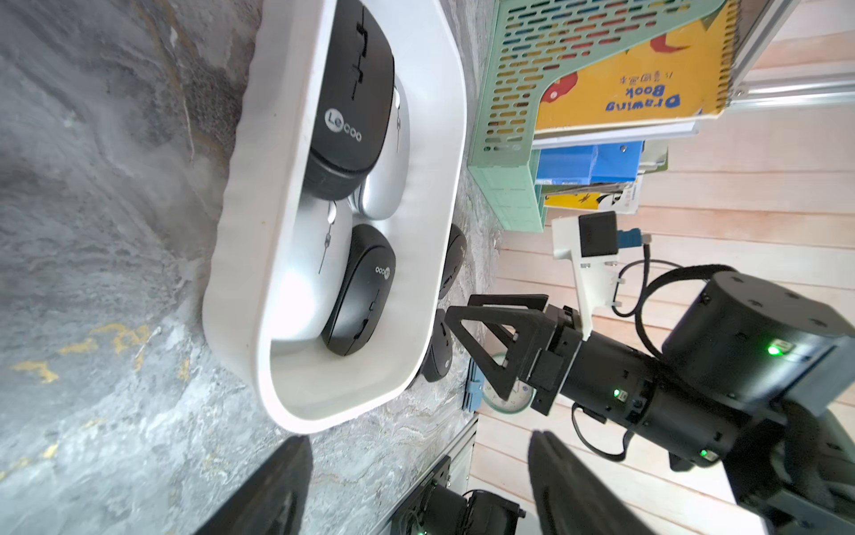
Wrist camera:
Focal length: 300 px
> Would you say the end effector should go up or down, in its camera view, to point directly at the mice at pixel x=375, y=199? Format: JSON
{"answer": "up"}
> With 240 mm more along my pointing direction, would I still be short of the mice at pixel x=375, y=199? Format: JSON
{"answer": false}
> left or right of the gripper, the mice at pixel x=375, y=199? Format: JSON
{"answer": "left"}
